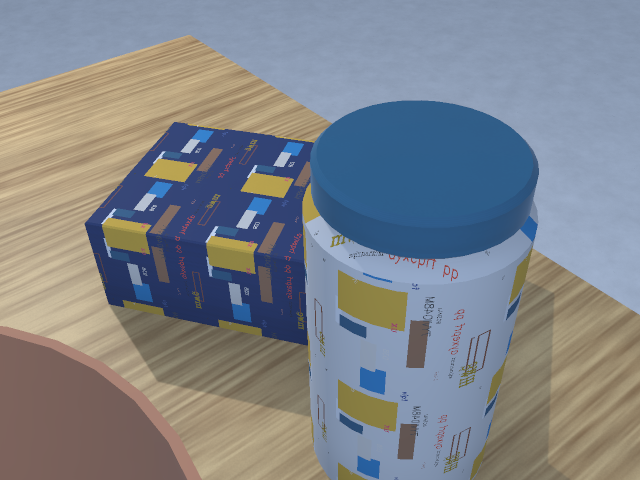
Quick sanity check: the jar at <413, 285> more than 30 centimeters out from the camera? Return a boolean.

false

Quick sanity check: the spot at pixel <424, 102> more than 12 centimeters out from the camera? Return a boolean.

true

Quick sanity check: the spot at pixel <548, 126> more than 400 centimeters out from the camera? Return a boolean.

false

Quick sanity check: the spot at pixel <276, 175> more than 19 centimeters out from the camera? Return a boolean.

true

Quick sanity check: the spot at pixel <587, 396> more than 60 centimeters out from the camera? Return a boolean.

false

